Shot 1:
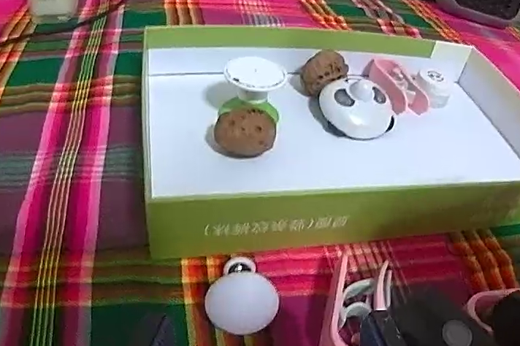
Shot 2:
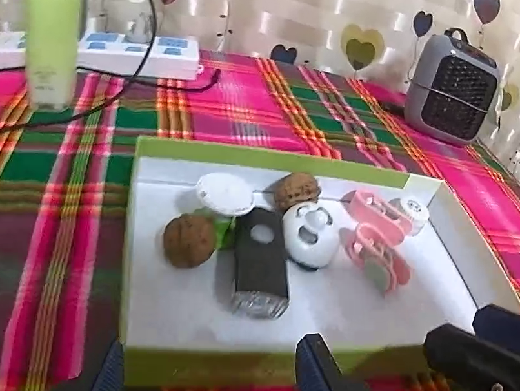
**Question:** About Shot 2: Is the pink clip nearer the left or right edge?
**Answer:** Right.

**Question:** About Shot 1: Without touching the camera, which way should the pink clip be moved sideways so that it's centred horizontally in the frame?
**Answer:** Left.

